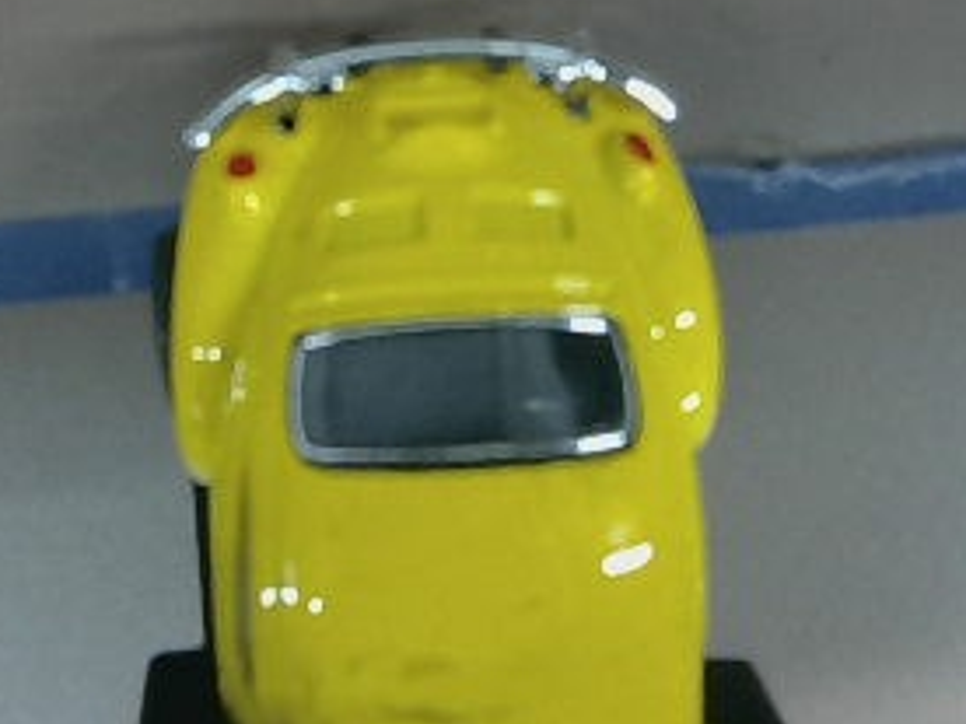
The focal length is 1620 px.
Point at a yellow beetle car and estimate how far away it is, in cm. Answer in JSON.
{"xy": [446, 334], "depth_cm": 13.0}
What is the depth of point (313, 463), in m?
0.128
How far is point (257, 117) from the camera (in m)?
0.142
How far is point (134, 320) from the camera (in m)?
0.175
